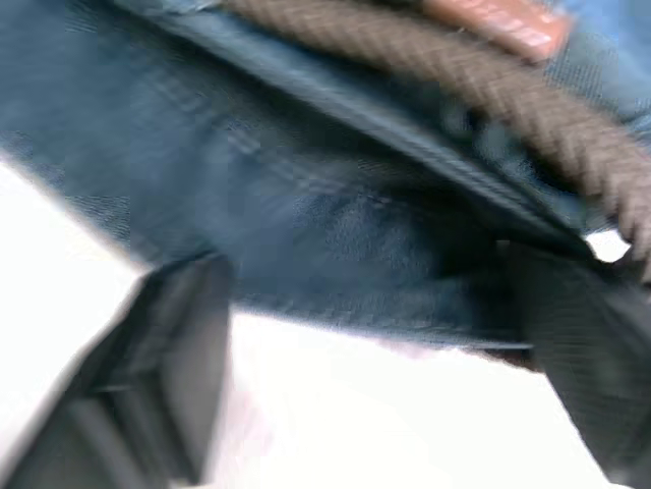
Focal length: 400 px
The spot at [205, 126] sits 113 mm from the camera.
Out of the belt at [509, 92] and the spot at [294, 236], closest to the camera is the belt at [509, 92].
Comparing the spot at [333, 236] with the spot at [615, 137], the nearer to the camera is the spot at [615, 137].
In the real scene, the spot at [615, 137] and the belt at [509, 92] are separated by 19 mm, point to point.
